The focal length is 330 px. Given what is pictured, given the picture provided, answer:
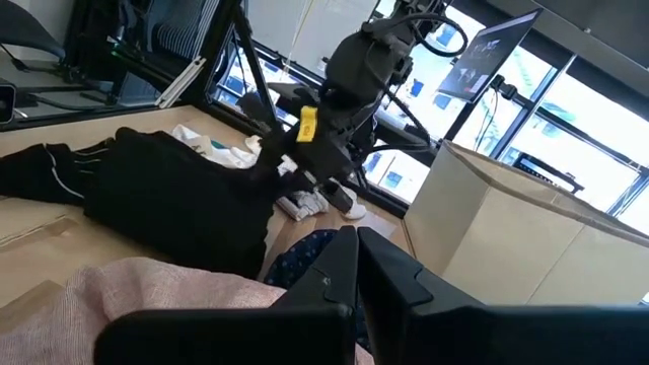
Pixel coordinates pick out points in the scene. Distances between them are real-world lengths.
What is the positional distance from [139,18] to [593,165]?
14.017ft

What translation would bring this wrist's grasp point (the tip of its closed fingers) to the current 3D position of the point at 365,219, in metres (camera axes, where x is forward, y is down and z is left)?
(0.557, 0.054, -0.058)

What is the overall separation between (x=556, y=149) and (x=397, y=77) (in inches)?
148.76

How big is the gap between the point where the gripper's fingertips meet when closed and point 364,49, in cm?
25.8

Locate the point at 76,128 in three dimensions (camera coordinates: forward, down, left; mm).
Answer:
(429, -73, 336)

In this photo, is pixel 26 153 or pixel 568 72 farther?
pixel 568 72

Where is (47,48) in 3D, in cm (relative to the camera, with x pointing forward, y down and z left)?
(123.4, -51.3, 107.8)

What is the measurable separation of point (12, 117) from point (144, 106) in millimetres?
247

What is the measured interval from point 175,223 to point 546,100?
153.03 inches

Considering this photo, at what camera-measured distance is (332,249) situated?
8.5 centimetres

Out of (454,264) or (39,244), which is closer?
(39,244)

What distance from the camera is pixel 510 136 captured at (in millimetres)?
3409

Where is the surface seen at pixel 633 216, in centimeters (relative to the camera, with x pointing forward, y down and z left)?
(330.9, 33.4, -306.1)

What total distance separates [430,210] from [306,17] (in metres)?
3.239

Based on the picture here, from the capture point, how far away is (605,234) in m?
0.432

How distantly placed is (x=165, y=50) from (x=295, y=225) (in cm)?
250.4

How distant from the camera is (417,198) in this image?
746 millimetres

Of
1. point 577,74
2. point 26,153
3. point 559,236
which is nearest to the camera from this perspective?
point 26,153

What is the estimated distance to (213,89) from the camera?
754 millimetres

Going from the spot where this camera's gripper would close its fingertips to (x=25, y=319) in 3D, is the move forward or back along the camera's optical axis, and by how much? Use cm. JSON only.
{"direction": "forward", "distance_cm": 10.5}

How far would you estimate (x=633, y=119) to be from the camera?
3192 millimetres

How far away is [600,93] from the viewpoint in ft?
10.473

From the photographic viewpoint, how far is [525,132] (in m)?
3.395

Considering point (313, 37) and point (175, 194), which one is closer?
point (175, 194)

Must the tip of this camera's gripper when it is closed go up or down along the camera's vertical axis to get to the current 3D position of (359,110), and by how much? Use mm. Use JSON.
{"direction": "up", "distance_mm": 100}

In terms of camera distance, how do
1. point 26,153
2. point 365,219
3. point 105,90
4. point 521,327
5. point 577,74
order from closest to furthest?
1. point 521,327
2. point 26,153
3. point 365,219
4. point 105,90
5. point 577,74

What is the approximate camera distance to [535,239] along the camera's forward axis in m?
0.448
